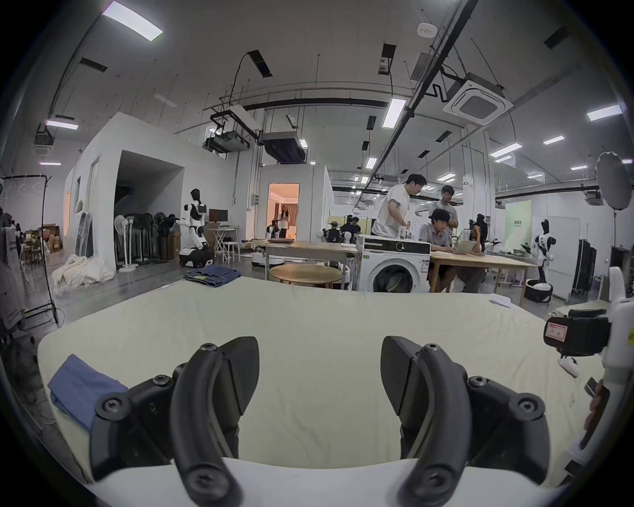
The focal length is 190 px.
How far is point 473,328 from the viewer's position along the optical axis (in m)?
0.526

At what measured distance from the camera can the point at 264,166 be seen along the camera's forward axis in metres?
6.120

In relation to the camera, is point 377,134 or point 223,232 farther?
point 377,134

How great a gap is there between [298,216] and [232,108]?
4.012 meters

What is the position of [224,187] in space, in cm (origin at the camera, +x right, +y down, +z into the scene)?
(-301.2, -215.3, 540.4)

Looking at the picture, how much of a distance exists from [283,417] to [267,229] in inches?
137.41

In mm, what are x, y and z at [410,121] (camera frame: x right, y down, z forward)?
(3441, -4897, 5240)

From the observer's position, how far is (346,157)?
8.167m

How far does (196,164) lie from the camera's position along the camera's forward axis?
13.315 feet

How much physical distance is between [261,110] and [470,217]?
792.8 centimetres

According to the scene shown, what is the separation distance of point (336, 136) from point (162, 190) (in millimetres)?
7062

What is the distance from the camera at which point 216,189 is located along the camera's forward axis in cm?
502.7

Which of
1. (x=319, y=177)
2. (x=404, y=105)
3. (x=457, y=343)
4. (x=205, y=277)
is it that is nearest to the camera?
(x=457, y=343)

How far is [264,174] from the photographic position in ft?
20.227

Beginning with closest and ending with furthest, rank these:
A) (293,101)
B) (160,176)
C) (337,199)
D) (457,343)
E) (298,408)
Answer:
1. (298,408)
2. (457,343)
3. (293,101)
4. (160,176)
5. (337,199)

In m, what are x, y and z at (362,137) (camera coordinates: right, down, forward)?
(1.973, -5.153, 7.159)

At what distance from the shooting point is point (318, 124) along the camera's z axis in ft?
20.939

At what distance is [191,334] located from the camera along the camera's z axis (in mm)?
432

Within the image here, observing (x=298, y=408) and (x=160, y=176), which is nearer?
(x=298, y=408)

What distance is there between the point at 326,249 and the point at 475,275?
1.946 metres

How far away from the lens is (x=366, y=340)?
514 millimetres

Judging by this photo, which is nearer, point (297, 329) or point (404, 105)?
point (297, 329)

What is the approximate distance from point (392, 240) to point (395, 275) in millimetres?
306
